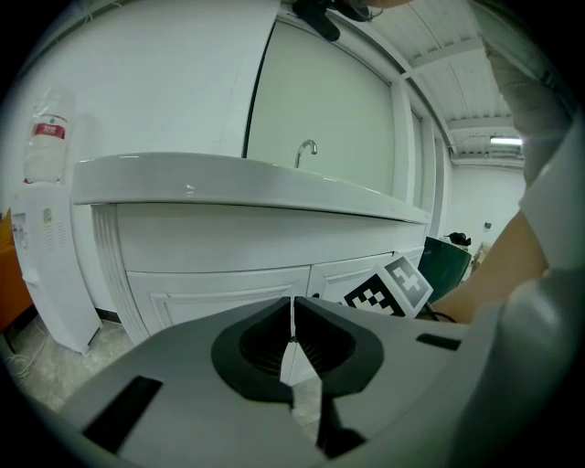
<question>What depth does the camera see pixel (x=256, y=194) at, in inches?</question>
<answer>5.9 in.</answer>
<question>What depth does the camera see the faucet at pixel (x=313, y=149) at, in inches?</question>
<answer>19.8 in.</answer>
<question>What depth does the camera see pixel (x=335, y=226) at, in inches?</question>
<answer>9.2 in.</answer>
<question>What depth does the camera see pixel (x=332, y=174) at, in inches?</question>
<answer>37.9 in.</answer>
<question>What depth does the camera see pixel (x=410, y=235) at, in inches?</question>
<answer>15.7 in.</answer>
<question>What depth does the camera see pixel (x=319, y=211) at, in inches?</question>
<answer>8.3 in.</answer>
